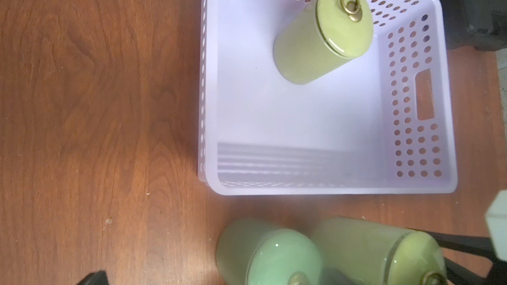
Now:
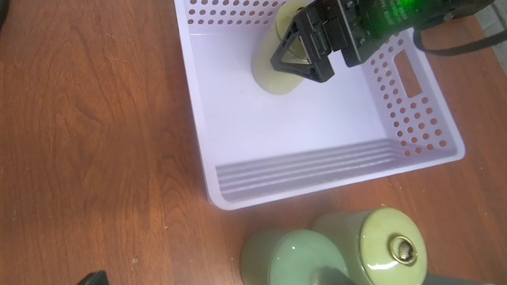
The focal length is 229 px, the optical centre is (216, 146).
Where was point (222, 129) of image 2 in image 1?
[227, 103]
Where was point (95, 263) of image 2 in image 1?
[64, 215]
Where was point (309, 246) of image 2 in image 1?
[295, 249]
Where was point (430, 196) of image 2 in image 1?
[407, 218]
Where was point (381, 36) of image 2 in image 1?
moved
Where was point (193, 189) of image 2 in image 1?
[184, 161]
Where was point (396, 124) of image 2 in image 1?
[397, 143]
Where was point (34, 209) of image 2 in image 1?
[1, 142]
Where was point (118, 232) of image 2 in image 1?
[95, 187]
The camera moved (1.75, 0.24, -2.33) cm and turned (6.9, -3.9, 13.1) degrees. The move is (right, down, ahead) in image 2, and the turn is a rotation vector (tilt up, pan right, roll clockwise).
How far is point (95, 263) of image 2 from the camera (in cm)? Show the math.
Same point in image 1: (64, 215)
Lens distortion: small, but non-square pixels can throw off triangulation
Depth ≈ 24.2 cm
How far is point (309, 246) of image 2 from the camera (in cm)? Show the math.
Same point in image 1: (295, 249)
Lens distortion: small, but non-square pixels can throw off triangulation
Depth ≈ 20.4 cm
